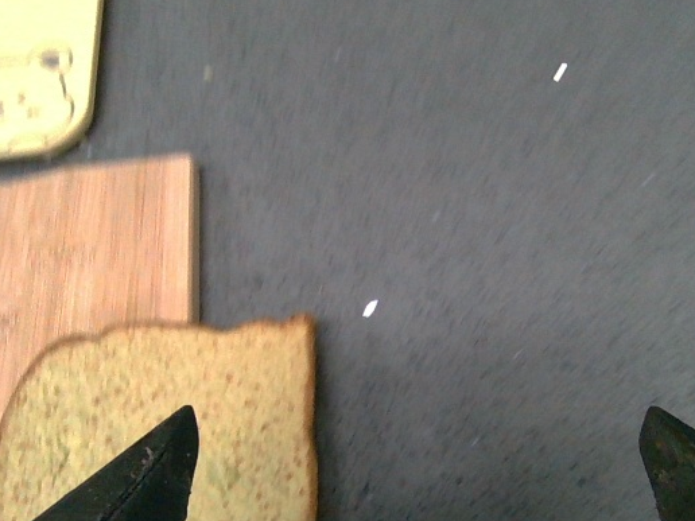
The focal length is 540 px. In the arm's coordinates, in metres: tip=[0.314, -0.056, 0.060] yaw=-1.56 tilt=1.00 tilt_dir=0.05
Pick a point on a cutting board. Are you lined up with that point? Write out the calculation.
Cutting board: at (46, 257)
Going straight down, the gripper lands at: (402, 511)
Gap right in the image ≈ -0.194 m
Gap up in the image ≈ 0.127 m
Image right, in the arm's axes = (cos(yaw), sin(yaw)) = (cos(-1.56), sin(-1.56)) = (0.011, -1.000)
Image up, in the arm's axes = (-sin(yaw), cos(yaw)) = (1.000, 0.011)
Move = gap right × image right + gap up × image up = -0.194 × (0.011, -1.000) + 0.127 × (1.000, 0.011) = (0.125, 0.195) m
Target = tip + move = (0.314, -0.056) + (0.125, 0.195) = (0.439, 0.139) m
Distance to move = √(0.125² + 0.195²) = 0.232 m
Lined up (within 0.02 m)? 0.232 ≥ 0.02, so no
